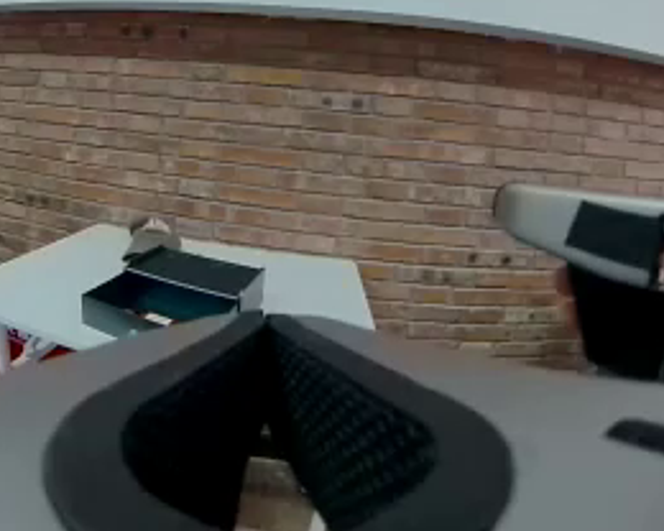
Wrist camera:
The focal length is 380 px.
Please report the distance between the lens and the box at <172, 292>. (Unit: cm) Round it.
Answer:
70 centimeters
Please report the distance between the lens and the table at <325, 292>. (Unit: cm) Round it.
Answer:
94 centimeters
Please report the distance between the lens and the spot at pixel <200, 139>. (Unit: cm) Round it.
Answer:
103 centimeters
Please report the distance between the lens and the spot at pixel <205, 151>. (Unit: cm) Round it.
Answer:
104 centimeters
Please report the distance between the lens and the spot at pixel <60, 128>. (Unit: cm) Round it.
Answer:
99 centimeters
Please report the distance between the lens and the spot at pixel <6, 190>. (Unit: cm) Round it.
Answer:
106 centimeters
